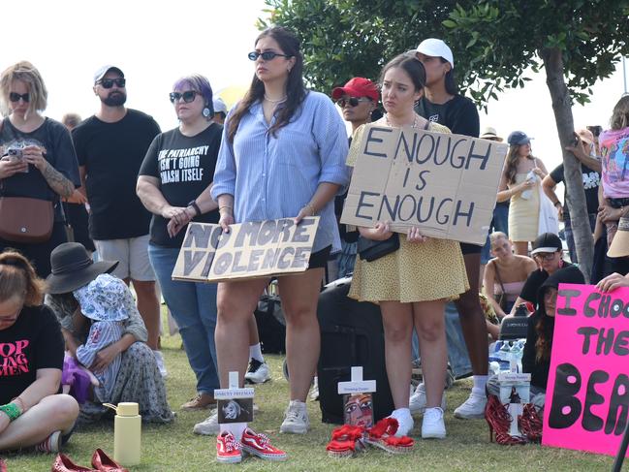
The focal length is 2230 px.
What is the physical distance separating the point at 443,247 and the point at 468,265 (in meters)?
0.89

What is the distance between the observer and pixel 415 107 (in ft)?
41.7

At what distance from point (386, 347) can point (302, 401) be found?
1.82 ft

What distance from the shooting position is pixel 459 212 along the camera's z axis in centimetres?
1122

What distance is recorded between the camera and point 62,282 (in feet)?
41.5

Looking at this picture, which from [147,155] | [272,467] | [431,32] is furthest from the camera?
[431,32]

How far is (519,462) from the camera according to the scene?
32.8ft

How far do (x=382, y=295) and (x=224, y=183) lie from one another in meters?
1.27

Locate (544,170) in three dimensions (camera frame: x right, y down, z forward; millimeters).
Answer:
(2514, -721, 24437)

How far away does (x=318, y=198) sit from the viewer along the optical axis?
37.8 ft

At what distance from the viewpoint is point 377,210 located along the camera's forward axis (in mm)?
11367

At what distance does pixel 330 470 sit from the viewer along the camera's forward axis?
964 cm

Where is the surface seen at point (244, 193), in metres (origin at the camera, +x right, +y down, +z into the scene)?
(-0.37, -0.23, 11.78)

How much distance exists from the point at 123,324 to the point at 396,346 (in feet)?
6.27

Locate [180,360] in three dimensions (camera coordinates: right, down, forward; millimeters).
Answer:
(-1112, 1031, 18562)

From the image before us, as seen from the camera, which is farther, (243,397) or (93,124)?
(93,124)

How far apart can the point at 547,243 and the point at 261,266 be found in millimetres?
4659

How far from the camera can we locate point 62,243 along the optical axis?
1415 cm

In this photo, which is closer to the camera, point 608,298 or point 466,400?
point 608,298

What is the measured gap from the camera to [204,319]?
13375 millimetres

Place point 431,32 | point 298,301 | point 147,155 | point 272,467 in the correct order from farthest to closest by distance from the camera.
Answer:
point 431,32 > point 147,155 > point 298,301 > point 272,467

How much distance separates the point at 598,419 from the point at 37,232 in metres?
4.62

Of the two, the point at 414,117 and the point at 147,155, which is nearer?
the point at 414,117
